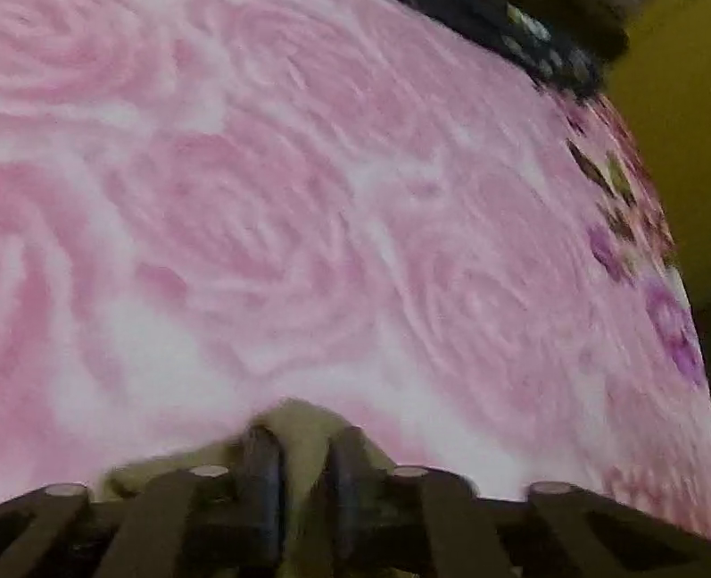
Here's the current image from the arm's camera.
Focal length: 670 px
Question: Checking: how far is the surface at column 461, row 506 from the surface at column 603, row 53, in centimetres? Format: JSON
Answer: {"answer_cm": 60.4}

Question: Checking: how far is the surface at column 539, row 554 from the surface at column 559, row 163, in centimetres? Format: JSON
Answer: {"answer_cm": 44.1}

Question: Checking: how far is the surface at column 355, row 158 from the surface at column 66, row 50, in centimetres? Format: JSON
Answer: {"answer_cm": 13.4}

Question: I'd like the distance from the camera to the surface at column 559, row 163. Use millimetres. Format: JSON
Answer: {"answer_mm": 484}

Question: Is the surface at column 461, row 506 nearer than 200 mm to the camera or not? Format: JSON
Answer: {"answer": true}

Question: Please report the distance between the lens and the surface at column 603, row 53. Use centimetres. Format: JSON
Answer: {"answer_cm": 59.0}

